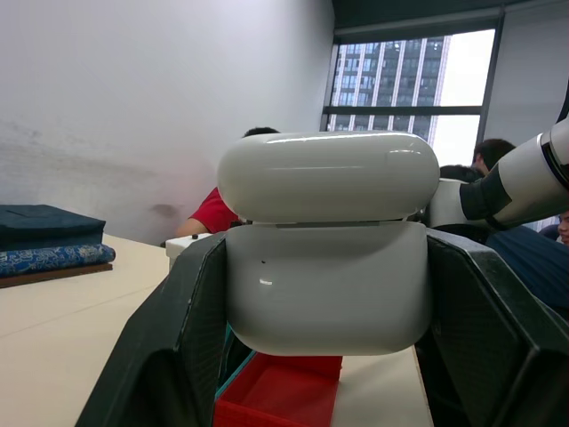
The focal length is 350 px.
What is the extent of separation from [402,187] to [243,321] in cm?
4.8

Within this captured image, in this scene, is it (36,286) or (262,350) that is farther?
(36,286)

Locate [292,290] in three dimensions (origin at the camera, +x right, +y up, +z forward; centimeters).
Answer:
(0.2, -1.7, 8.2)

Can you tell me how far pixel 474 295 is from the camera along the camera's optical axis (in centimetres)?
6.6

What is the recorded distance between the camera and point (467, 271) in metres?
0.070

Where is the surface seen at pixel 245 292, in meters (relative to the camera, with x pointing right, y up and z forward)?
(-0.009, -0.018, 0.085)

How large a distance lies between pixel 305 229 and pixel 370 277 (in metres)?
0.019

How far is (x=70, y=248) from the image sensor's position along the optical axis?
0.582m

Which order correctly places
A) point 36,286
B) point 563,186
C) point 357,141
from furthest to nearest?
point 36,286 → point 563,186 → point 357,141

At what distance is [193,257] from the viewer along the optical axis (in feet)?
0.267

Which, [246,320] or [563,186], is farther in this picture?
[563,186]

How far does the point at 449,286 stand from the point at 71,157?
3.323ft

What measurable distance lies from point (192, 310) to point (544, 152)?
336 millimetres

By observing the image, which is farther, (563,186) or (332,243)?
(563,186)

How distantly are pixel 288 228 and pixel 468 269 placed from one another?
0.131 feet

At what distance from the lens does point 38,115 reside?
821 mm

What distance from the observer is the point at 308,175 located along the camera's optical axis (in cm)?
7.7

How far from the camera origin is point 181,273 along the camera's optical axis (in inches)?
2.97

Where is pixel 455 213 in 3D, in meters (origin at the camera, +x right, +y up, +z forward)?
(0.176, 0.003, 0.352)

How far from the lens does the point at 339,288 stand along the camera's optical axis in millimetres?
81

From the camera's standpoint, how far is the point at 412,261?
0.082 metres

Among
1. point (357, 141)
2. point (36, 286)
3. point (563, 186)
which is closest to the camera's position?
point (357, 141)

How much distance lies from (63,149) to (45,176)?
81mm
